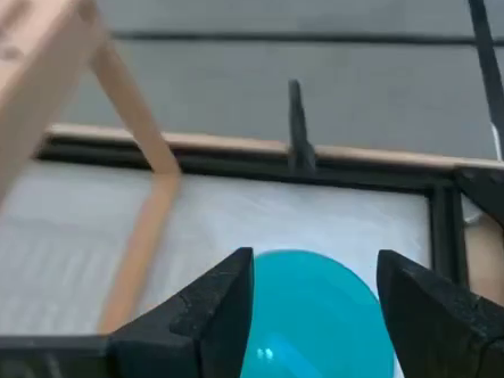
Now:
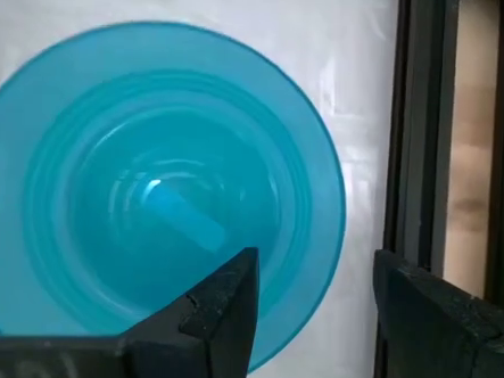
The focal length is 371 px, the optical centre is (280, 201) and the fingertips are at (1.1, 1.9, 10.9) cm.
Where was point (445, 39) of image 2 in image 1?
[458, 251]
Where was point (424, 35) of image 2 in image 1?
[444, 249]
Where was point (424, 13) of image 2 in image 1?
[442, 236]
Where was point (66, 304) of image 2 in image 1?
out of view
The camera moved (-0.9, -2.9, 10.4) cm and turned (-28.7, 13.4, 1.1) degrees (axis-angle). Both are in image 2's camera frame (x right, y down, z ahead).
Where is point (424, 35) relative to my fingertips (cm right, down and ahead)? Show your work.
In image 1: (444, 249)
Lens distortion: small
Corrected for the turn = (444, 249) rotated by (28.7, -13.4, -1.1) degrees = (353, 56)
Disparity in x = 353 - 424 = -71 px
Pixels from centre = 353 - 280 = 73 px
Depth = (focal length × move right - pixels from centre × move ahead) / disparity = (371 × (-0.9) - 73 × 10.4) / (-71) = (-333.9 - 759.2) / (-71) = -1093.1 / (-71) = 15.4 cm
Right of the camera = (x - centre x) × depth / focal length = (424 - 280) × 15.4 / 371 = 6.0 cm
Down from the camera = (y - centre y) × depth / focal length = (35 - 201) × 15.4 / 371 = -6.9 cm
Offset = (right, down, depth) - fingertips = (6.0, -6.9, 15.4) - (1.1, 1.9, 10.9) = (4.9, -8.8, 4.5) cm
Between the fingers? no
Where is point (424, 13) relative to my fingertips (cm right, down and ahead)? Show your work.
In image 1: (442, 236)
Lens distortion: small
Corrected for the turn = (442, 236) rotated by (28.7, -13.4, -1.1) degrees = (353, 42)
Disparity in x = 353 - 424 = -71 px
Pixels from centre = 353 - 280 = 73 px
Depth = (focal length × move right - pixels from centre × move ahead) / disparity = (371 × (-0.9) - 73 × 10.4) / (-71) = (-333.9 - 759.2) / (-71) = -1093.1 / (-71) = 15.4 cm
Right of the camera ≈ 6.1 cm
Down from the camera ≈ -7.9 cm
Offset = (right, down, depth) - fingertips = (6.1, -7.9, 15.4) - (1.1, 1.9, 10.9) = (5.0, -9.8, 4.5) cm
Between the fingers? no
